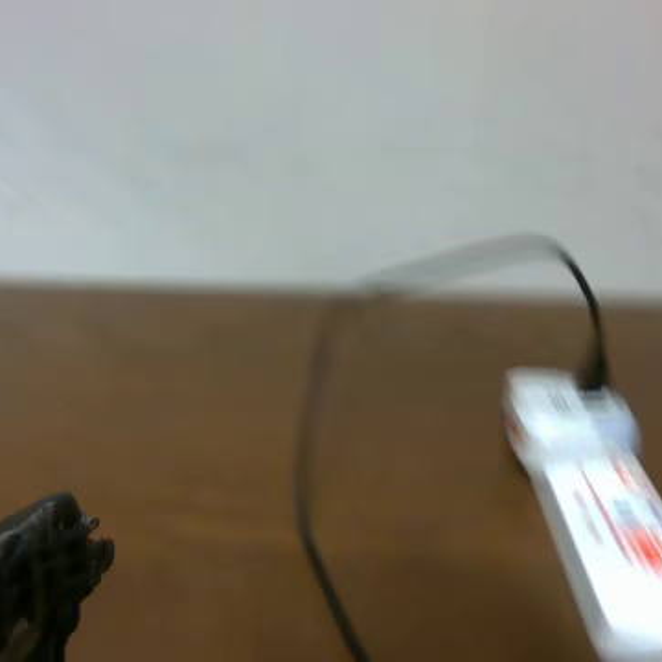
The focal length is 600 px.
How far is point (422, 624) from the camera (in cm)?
28.4
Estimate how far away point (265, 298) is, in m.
0.601
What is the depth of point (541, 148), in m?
0.571
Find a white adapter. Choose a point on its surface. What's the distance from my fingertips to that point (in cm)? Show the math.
Where the fingertips would meet: at (373, 547), depth ≈ 9.5 cm
White adapter: at (570, 423), depth ≈ 34.3 cm
Forward = object depth - fingertip depth = 34.3 - 9.5 = 24.8 cm
Right of the fingertips ≈ 11.3 cm
Down from the fingertips ≈ 2.0 cm
Distance = √(forward² + right² + down²) = √(24.8² + 11.3² + 2.0²) = 27.3 cm
